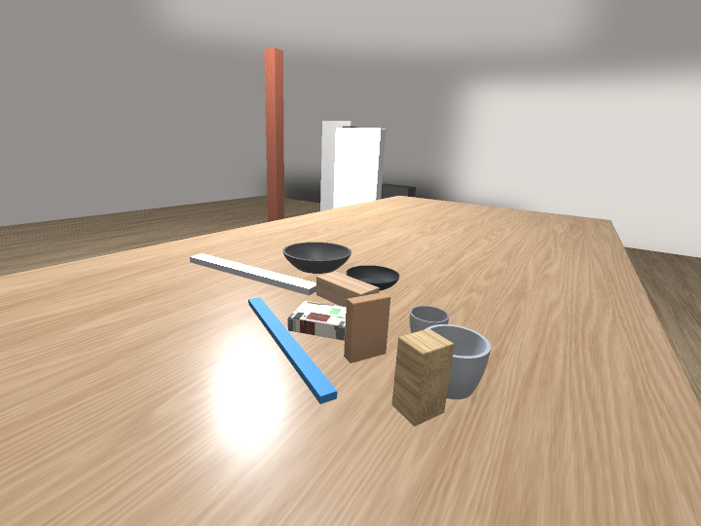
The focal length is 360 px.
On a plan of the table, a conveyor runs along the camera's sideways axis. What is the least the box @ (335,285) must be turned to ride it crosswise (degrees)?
47 deg

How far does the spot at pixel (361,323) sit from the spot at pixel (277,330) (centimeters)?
11.8cm

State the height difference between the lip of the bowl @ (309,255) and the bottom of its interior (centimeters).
3.2cm

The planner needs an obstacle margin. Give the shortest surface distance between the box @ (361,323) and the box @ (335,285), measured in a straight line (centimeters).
9.1cm

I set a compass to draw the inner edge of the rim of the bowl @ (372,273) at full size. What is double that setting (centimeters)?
8.9cm

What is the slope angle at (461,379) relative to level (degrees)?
82 deg

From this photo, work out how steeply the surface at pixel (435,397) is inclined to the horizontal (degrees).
90 deg

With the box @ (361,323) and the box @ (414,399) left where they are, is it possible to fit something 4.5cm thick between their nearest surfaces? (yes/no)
yes

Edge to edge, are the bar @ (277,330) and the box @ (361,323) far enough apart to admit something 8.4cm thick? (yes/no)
no

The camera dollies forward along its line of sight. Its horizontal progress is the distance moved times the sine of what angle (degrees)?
72 deg

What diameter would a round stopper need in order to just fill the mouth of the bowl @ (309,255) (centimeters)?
12.6cm

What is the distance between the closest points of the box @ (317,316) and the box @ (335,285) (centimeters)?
2.2cm

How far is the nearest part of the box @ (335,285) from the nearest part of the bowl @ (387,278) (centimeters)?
1.1cm

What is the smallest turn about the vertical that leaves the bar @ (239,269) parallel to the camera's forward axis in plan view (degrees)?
61 deg

